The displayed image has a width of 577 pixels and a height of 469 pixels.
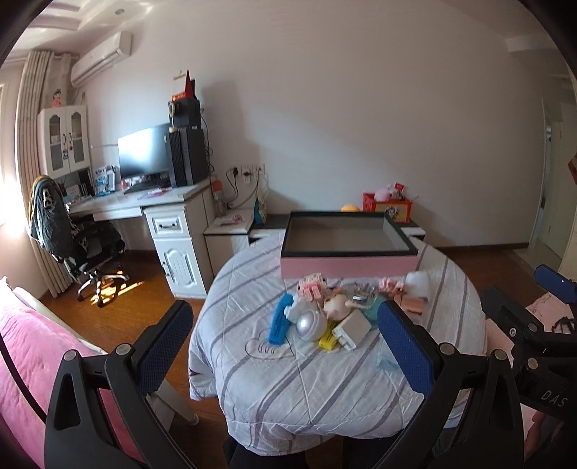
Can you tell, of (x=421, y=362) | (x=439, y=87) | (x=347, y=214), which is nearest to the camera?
(x=421, y=362)

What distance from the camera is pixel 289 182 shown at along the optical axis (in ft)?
5.188

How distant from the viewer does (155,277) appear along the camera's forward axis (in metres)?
1.638

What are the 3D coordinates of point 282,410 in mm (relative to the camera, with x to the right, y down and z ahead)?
(-1, 201, 201)

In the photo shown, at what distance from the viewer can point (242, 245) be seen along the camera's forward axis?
4.507ft

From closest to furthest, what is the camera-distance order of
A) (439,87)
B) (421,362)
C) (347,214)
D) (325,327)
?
(421,362) → (325,327) → (347,214) → (439,87)

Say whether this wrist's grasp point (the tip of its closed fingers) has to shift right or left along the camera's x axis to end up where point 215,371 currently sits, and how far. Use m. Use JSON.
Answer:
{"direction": "left", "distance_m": 0.095}

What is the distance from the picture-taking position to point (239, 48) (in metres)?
1.172

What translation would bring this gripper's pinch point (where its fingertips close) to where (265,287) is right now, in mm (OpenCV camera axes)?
(-32, 58, 276)

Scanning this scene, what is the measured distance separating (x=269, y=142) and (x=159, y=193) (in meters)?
0.824

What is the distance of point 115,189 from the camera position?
63.52 inches

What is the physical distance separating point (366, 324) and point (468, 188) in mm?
2057

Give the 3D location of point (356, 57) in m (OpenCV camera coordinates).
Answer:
(0.532, -1.309, 1.161)

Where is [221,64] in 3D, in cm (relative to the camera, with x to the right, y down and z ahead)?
(-45.5, -127.3, 122.8)

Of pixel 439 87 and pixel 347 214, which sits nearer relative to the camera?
pixel 347 214

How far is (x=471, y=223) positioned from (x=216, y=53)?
2.702 m

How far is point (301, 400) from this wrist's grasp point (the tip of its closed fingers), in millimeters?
172

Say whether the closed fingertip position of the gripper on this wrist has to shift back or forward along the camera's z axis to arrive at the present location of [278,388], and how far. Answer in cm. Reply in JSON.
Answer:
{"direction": "forward", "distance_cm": 9.1}

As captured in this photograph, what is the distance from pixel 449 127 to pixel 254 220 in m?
1.787

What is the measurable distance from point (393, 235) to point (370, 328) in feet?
1.002

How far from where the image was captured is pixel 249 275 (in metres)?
0.442

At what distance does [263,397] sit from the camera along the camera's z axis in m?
0.214

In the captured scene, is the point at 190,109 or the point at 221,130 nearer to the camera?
the point at 190,109

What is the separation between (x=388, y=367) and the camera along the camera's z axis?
0.744 feet

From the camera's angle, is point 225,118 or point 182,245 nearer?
point 182,245

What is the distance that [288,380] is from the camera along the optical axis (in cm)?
23.1

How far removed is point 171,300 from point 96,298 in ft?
2.319
